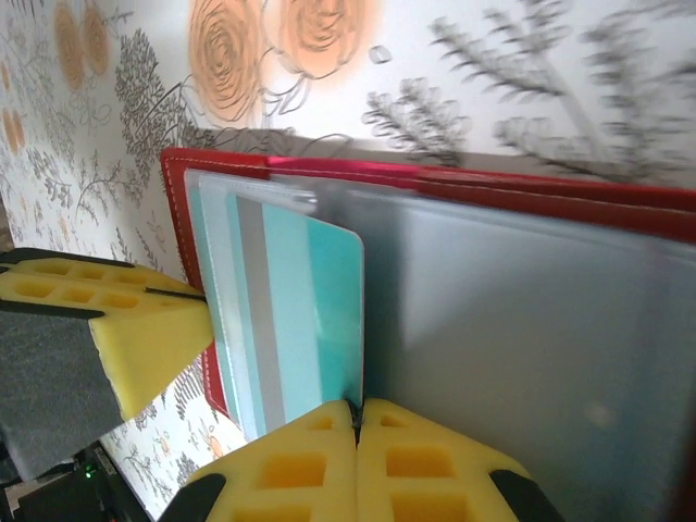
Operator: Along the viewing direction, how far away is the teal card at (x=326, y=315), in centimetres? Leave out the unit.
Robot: 9.7
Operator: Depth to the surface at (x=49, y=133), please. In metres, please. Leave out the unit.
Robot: 0.275
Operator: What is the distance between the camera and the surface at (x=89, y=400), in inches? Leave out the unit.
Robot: 4.9
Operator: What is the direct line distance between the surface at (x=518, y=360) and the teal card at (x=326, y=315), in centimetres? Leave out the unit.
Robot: 4.3
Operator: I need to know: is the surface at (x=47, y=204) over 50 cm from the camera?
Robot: No
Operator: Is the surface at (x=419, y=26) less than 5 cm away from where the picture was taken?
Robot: No
